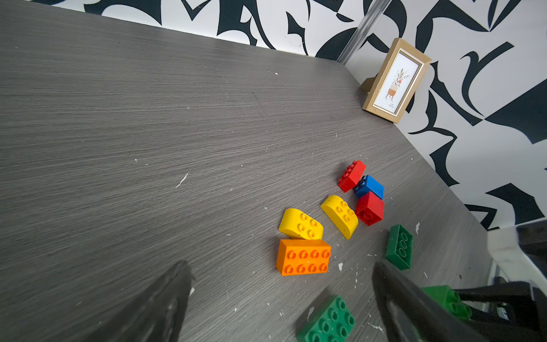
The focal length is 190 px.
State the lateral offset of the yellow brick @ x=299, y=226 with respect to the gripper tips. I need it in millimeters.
27 millimeters to the right.
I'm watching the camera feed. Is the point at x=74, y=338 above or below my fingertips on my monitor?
Below.
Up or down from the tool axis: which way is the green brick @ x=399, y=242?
Down.
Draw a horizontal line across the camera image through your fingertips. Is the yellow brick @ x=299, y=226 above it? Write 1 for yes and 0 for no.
1.
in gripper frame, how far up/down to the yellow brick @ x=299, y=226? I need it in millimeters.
92 millimeters down.
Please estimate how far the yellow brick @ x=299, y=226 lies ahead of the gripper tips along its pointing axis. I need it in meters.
0.127 meters.
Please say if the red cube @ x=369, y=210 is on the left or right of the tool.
Right.
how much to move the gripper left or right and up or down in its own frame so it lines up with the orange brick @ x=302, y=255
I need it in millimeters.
28 millimeters to the right, then 99 millimeters down.
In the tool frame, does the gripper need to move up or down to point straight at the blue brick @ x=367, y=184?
Down.
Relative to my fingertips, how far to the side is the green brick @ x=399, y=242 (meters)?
0.201 meters to the right.
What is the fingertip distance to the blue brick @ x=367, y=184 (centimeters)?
30.0 centimeters.
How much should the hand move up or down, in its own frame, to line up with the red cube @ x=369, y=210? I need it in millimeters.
120 millimeters down.
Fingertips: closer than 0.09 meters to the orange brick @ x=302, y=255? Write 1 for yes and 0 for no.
0
